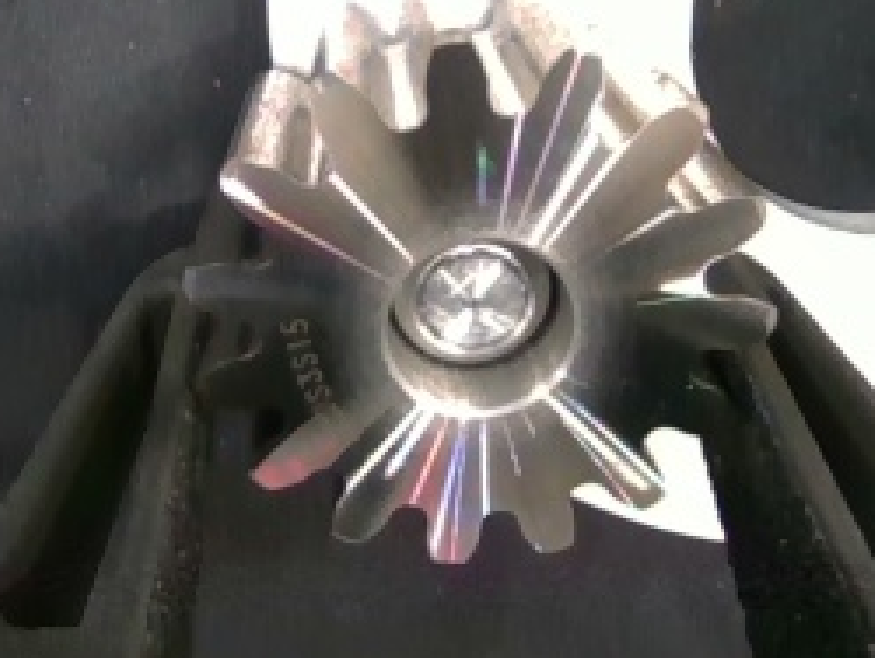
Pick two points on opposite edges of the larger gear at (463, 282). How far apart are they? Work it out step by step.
Physical size ≈ 4.4 cm
Edge pixels: (238, 135), (654, 407)
Size in pixels = √((654 − 238)² + (407 − 135)²) = 497 px
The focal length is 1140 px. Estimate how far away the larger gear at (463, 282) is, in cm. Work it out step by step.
Distance = focal length × physical size ÷ size in pixels = 1140 × 4.4 ÷ 497 = 10.1 cm
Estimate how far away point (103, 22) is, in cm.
12.1
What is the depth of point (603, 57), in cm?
9.6
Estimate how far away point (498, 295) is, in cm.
10.1
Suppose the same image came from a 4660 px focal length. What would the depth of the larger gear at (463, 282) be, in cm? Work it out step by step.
Distance = focal length × physical size ÷ size in pixels = 4660 × 4.4 ÷ 497 = 41.3 cm
